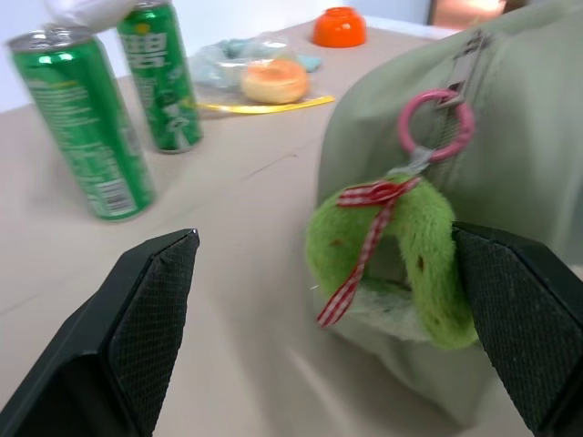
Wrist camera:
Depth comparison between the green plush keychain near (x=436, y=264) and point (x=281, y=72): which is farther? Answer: Point (x=281, y=72).
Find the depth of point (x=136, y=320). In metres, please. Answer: Roughly 0.064 m.
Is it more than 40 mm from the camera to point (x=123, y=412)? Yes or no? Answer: Yes.
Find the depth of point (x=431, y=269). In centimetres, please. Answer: Roughly 9.0 cm.
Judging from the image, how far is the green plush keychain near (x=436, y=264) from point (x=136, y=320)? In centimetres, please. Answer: Roughly 6.9 cm.
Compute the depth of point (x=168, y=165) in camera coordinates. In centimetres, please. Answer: Roughly 37.6 cm.
